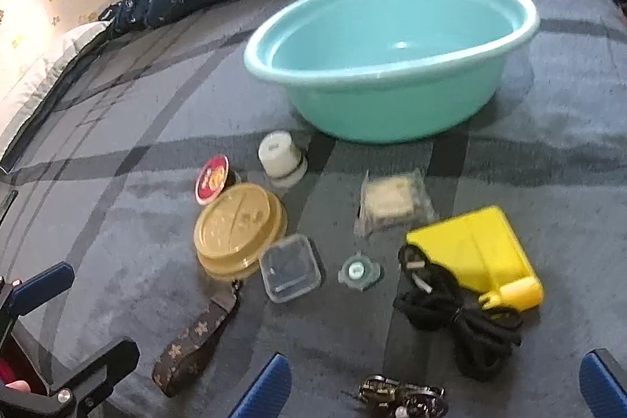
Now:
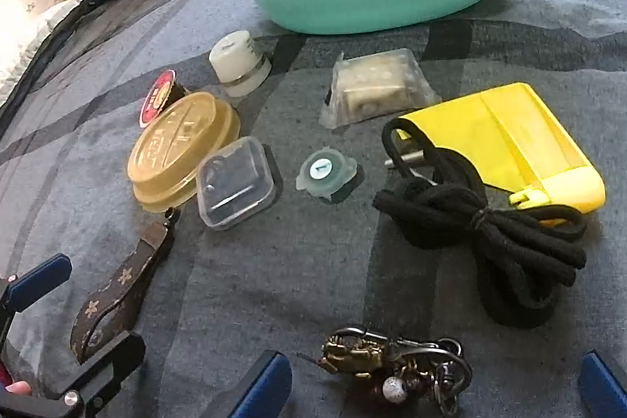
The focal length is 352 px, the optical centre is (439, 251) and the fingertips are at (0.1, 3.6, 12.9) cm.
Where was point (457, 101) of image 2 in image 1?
[449, 222]
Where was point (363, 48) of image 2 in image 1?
[381, 158]
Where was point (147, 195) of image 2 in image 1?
[213, 266]
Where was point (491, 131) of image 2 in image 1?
[471, 247]
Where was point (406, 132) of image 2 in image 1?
[413, 249]
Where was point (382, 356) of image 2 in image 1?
[395, 394]
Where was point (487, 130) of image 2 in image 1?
[468, 247]
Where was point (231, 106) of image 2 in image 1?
[277, 198]
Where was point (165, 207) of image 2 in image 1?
[231, 278]
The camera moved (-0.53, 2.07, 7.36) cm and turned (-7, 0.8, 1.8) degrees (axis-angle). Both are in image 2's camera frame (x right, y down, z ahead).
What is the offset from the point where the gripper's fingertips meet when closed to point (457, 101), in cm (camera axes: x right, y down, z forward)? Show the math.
In image 1: (449, 222)
Lens distortion: too large to triangulate
Depth ≈ 14.6 cm
Right of the camera ≈ 0.8 cm
Down from the camera ≈ -6.7 cm
From the fingertips = (right, down, depth) - fingertips = (0.8, -6.7, 14.6) - (0.1, 3.6, 12.9) = (0.7, -10.3, 1.7) cm
Between the fingers? no
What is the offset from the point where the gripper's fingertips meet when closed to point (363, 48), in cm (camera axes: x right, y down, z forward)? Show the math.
In image 1: (381, 158)
Lens distortion: too large to triangulate
Depth ≈ 18.8 cm
Right of the camera ≈ -4.7 cm
Down from the camera ≈ -12.6 cm
From the fingertips = (right, down, depth) - fingertips = (-4.7, -12.6, 18.8) - (0.1, 3.6, 12.9) = (-4.8, -16.2, 5.9) cm
Between the fingers? no
